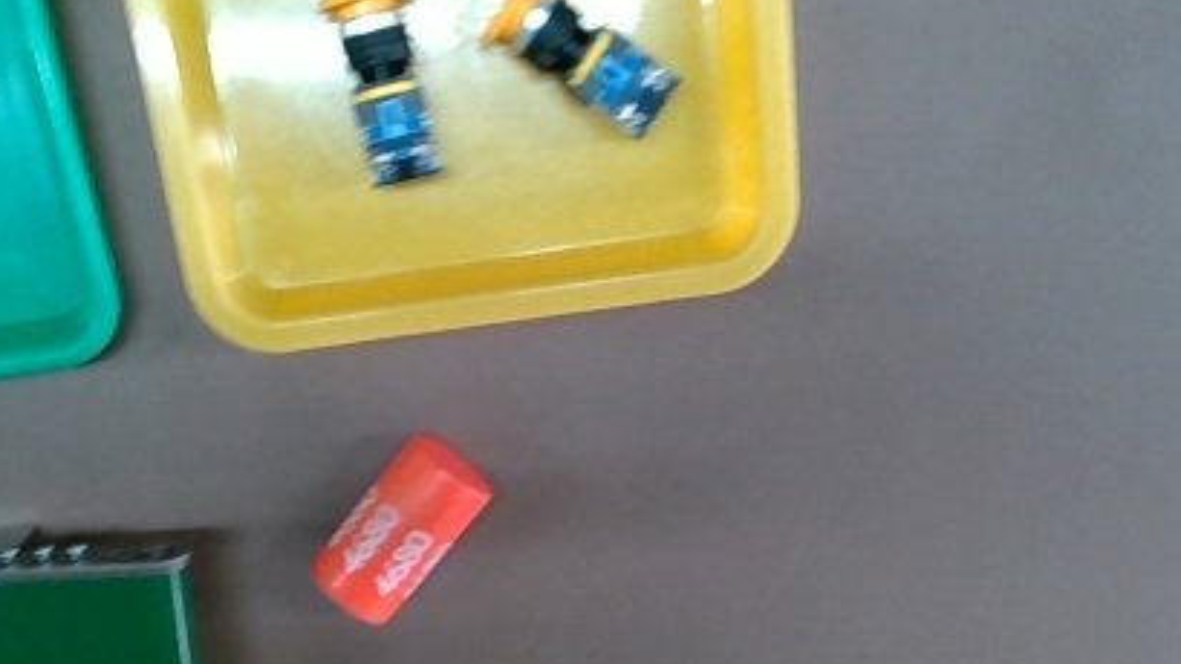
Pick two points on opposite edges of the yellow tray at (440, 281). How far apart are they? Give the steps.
Real size ≈ 27.0 cm
Edge pixels: (141, 81), (793, 49)
Size in the image = √((793 - 141)² + (81 - 49)²) = 653 px
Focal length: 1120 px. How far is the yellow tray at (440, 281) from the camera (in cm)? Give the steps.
Depth = focal length · real size / size in the image = 1120 · 27.0 / 653 = 46.3 cm
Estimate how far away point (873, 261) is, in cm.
51.4
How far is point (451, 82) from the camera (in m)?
0.482
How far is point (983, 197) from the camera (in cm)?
50.7
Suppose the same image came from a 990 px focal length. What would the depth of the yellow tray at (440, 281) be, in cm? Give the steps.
Depth = focal length · real size / size in the image = 990 · 27.0 / 653 = 40.9 cm
